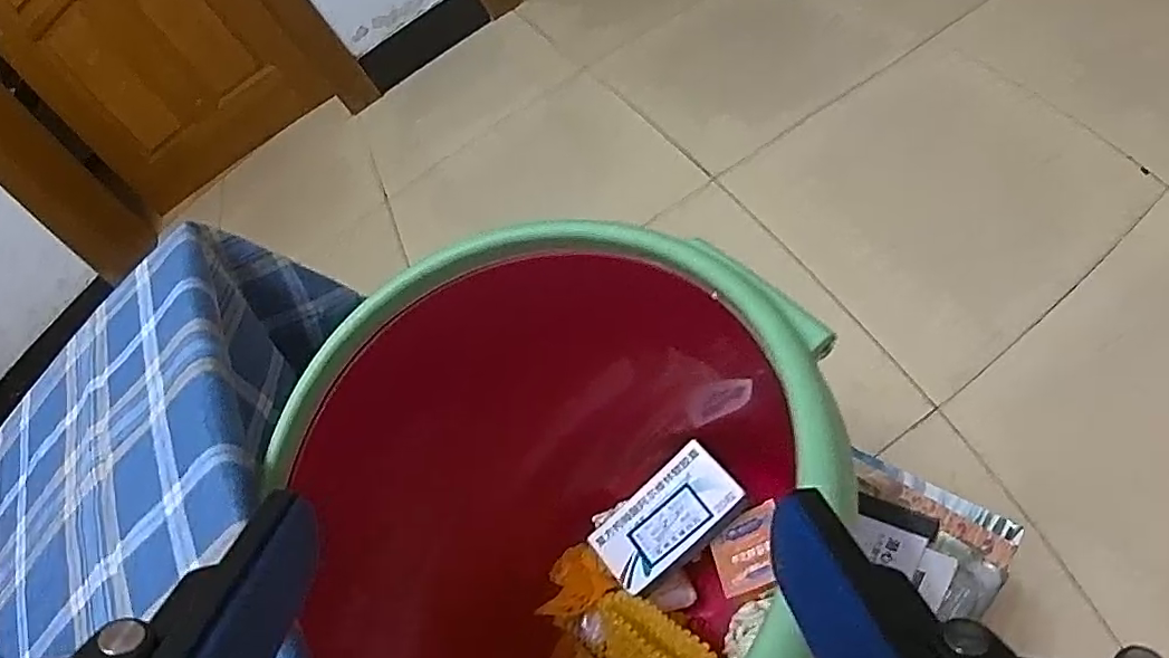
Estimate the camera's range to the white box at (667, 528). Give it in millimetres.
375 millimetres

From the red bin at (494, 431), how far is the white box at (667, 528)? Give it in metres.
0.114 metres

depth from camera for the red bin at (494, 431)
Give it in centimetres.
36.8 centimetres

